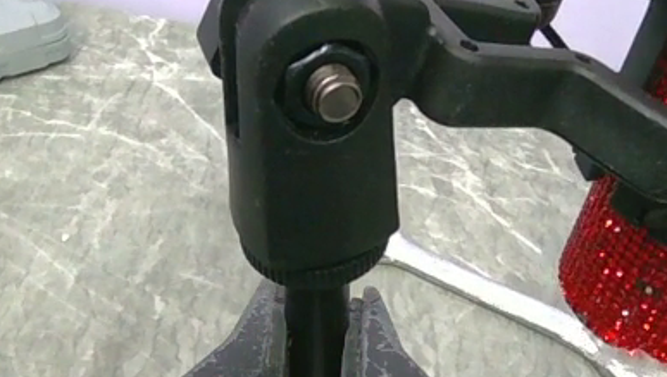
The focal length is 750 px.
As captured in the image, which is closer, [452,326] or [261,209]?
[261,209]

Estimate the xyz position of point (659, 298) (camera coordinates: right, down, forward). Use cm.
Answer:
(6.1, 2.1, 13.6)

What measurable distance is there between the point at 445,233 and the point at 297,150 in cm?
41.6

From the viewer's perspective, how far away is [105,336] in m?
0.420

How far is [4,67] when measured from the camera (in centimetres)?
58.4

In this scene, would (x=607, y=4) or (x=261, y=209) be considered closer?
(x=261, y=209)

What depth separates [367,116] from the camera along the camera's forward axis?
0.082 meters

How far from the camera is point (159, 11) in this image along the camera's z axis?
718 mm

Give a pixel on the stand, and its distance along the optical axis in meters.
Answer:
[305,140], 0.081 meters

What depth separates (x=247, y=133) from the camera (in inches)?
3.19

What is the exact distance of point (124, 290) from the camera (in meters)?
0.444

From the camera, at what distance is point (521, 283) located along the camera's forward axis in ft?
1.507

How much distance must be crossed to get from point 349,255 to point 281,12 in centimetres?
3.2

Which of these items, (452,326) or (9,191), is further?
(9,191)

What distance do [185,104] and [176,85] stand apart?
0.026 meters

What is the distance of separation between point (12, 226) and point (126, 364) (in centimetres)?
13.7

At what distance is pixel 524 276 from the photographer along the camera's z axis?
1.523ft

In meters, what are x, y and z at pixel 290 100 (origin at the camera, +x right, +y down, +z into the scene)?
(-0.004, -0.009, 0.078)
